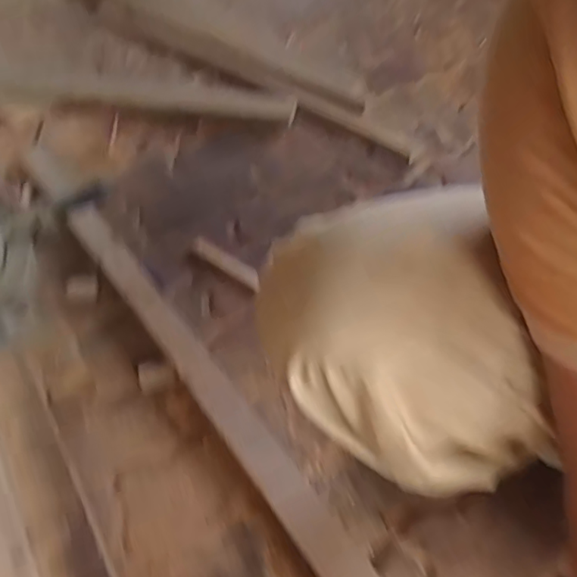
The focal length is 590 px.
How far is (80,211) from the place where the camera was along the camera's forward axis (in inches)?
33.91

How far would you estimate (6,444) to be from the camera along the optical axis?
0.56 meters

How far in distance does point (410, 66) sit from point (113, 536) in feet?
3.40

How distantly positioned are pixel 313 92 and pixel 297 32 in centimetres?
27.3

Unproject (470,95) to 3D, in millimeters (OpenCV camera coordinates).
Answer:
(347, -367, 1123)

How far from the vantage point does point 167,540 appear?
1.976 ft

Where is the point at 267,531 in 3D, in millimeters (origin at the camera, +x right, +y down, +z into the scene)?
(-21, 243, 591)

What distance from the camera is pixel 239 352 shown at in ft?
2.53

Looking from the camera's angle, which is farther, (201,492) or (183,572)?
(201,492)

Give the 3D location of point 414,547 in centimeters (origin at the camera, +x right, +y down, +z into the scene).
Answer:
(12.5, 25.6, 58.4)

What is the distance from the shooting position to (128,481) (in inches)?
25.72

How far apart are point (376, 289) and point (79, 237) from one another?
0.66 meters

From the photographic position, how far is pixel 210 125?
1071 millimetres

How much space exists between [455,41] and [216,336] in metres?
0.90

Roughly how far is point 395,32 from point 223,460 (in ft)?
3.27

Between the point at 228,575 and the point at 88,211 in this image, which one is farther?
the point at 88,211

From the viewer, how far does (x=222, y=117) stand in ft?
3.61

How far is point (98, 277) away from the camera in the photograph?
2.762ft

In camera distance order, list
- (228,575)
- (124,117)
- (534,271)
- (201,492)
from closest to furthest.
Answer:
1. (534,271)
2. (228,575)
3. (201,492)
4. (124,117)

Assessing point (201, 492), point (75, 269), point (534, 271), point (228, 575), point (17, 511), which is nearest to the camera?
point (534, 271)

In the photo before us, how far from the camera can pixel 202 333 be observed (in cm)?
78.8

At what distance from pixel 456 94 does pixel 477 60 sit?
14.7 centimetres

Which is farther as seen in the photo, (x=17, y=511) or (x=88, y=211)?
(x=88, y=211)
